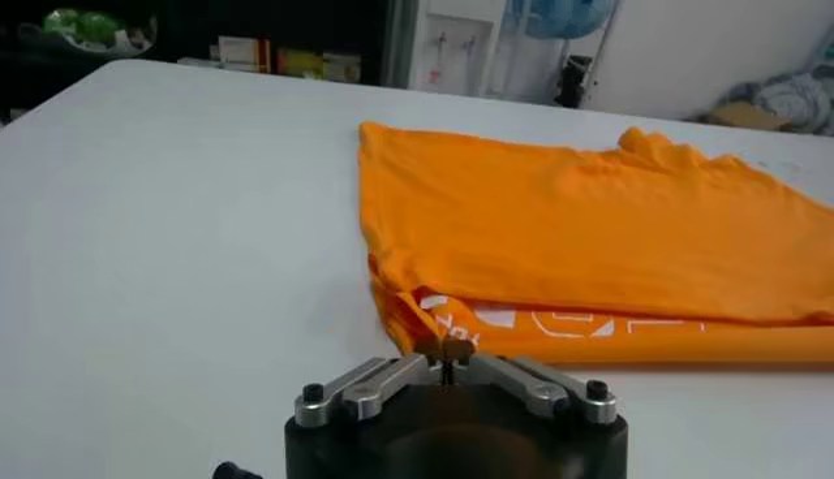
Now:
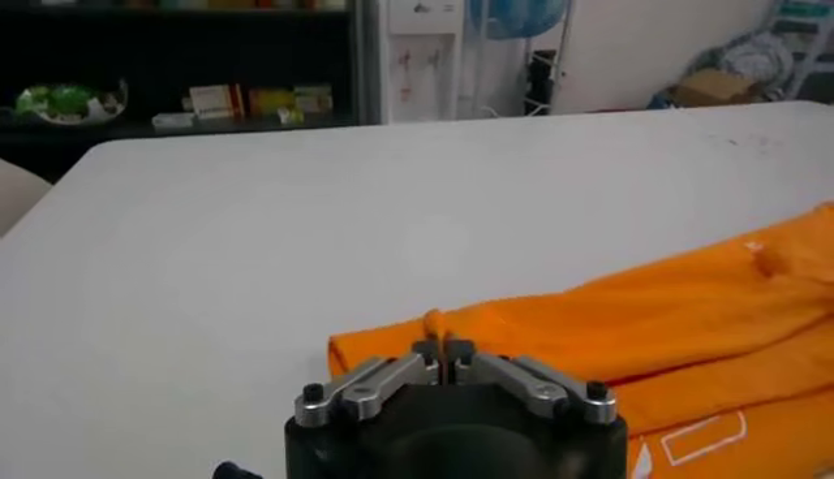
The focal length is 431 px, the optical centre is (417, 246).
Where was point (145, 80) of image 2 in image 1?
[176, 20]
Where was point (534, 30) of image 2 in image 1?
[574, 33]
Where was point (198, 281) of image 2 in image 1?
[203, 202]
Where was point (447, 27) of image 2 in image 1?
[486, 15]
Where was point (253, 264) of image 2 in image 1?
[261, 196]
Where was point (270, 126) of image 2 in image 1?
hidden
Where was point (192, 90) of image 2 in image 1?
[221, 38]
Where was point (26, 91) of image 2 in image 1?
[55, 12]
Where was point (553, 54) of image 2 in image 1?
[588, 61]
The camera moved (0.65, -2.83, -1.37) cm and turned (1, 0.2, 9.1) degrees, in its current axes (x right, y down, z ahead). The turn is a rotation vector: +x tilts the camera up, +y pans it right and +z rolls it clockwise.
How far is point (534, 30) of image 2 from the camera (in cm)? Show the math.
Same point in image 1: (574, 33)
Lens distortion: small
Corrected for the turn = (574, 33) rotated by (-1, -0.2, -9.1) degrees = (536, 21)
Parallax in y = 21 - 30 = -9 px, too small to triangulate
Depth ~ 149.7 cm
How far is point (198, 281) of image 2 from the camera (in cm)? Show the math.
Same point in image 1: (203, 202)
Lens distortion: small
Corrected for the turn = (203, 202) rotated by (-1, -0.2, -9.1) degrees = (198, 244)
Parallax in y = 244 - 281 = -37 px
Pixels from centre = 244 - 246 = -2 px
Depth = (focal length * move down - pixels from centre * move ahead) / parallax = (431 * (-2.83) - (-2) * (-1.37)) / (-37) = (-1219.73 - 2.74) / (-37) = -1222.47 / (-37) = 33.0 cm
